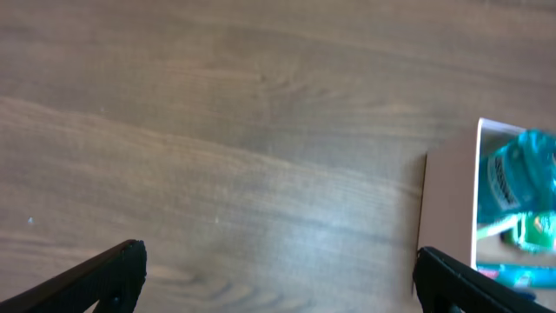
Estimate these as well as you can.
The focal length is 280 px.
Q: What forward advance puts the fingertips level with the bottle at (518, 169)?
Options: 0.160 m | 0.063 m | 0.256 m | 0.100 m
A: 0.160 m
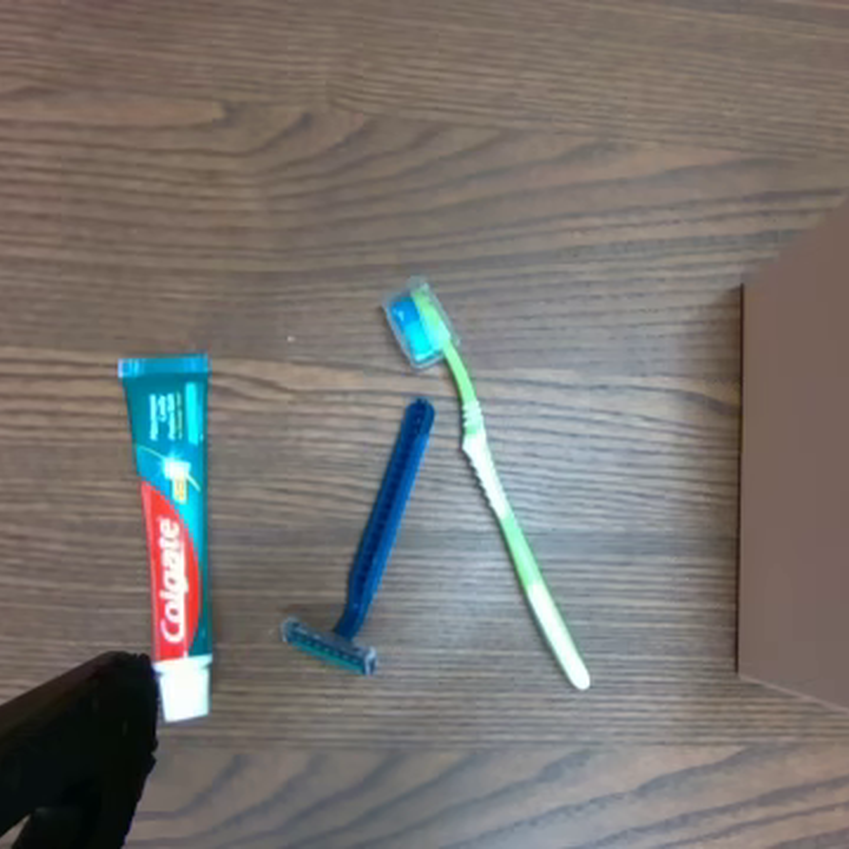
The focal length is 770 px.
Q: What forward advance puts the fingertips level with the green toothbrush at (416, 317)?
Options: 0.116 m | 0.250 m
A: 0.250 m
